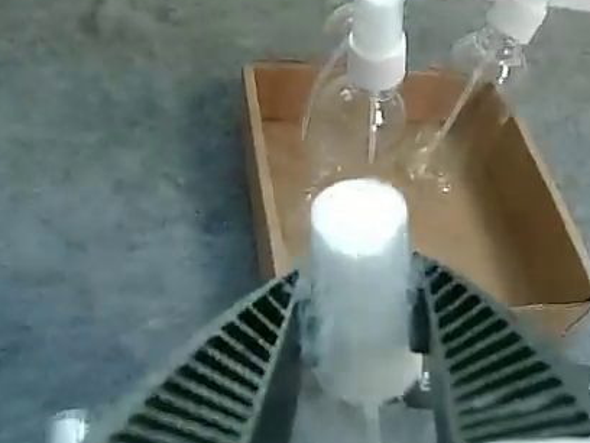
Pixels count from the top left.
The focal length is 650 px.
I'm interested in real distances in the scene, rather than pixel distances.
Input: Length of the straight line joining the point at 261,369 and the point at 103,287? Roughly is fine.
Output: 214 mm
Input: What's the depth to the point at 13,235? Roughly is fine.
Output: 314 mm
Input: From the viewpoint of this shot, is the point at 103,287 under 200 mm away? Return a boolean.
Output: false
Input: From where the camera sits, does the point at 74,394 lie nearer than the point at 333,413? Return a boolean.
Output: false
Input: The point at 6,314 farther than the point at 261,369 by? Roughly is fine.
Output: 185 mm
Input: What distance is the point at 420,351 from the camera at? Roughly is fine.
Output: 124 mm
